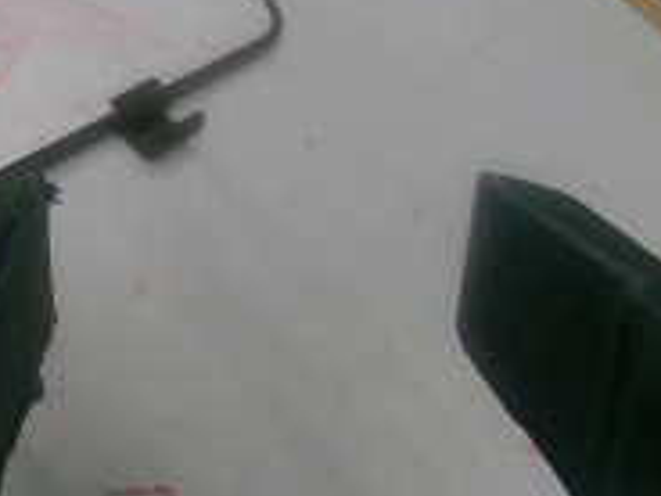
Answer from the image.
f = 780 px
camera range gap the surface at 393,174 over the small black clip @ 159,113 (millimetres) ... 41
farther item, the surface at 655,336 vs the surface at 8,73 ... surface at 8,73
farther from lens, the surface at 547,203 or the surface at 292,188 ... surface at 292,188
